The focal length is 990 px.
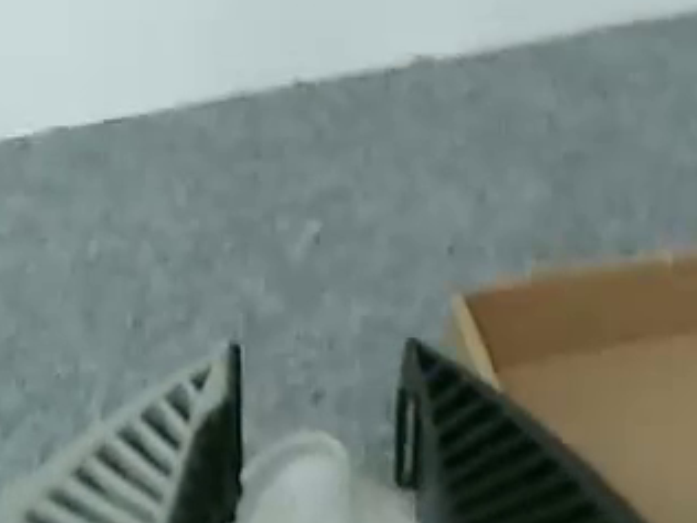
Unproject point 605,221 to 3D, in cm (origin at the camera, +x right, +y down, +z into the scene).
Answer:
(10.6, -1.6, 40.9)

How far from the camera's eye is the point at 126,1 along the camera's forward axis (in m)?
0.46

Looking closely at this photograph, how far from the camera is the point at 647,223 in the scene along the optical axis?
15.97 inches

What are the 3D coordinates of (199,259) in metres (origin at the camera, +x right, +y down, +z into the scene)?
(-0.060, -0.001, 0.401)

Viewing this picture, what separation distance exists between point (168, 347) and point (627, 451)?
6.61 inches

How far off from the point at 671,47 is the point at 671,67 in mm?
15

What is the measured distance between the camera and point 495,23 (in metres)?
0.51

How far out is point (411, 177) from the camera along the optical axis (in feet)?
1.41

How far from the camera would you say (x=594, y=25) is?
51.7cm

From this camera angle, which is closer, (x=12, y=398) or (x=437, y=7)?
(x=12, y=398)

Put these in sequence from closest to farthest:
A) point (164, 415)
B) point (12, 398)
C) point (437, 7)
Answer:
point (164, 415)
point (12, 398)
point (437, 7)

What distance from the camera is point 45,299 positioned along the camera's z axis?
1.281 ft

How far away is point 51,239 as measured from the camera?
41.2 centimetres

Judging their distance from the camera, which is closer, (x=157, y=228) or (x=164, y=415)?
(x=164, y=415)

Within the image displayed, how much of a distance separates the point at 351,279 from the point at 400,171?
0.07m

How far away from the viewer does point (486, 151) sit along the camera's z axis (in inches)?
17.33

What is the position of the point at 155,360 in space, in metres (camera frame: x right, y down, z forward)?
(-0.071, 0.036, 0.368)

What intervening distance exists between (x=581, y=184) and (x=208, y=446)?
339mm

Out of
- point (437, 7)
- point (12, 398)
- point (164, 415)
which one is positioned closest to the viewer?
point (164, 415)

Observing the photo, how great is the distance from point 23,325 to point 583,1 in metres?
0.32

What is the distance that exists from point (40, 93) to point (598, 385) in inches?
11.74

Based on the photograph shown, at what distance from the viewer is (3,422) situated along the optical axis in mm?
353
